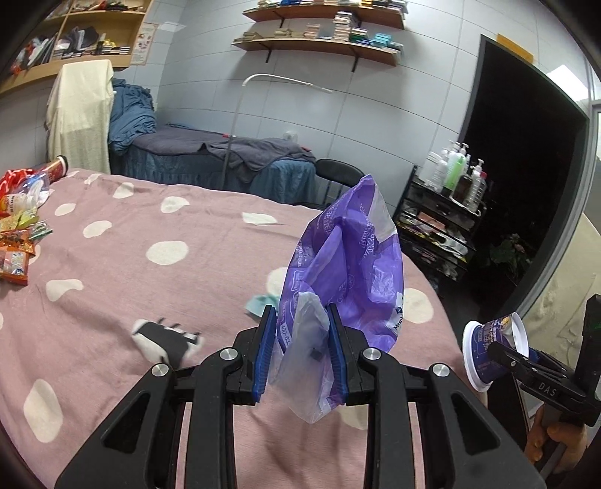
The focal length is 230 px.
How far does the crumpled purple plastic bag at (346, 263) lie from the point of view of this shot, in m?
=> 0.121 m
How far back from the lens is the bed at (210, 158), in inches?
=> 36.2 in
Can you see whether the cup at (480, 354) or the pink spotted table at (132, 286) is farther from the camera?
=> the pink spotted table
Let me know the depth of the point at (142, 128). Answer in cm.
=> 126.4 cm
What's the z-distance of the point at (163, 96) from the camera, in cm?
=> 188.7 cm
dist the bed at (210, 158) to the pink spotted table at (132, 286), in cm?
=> 84.4 cm
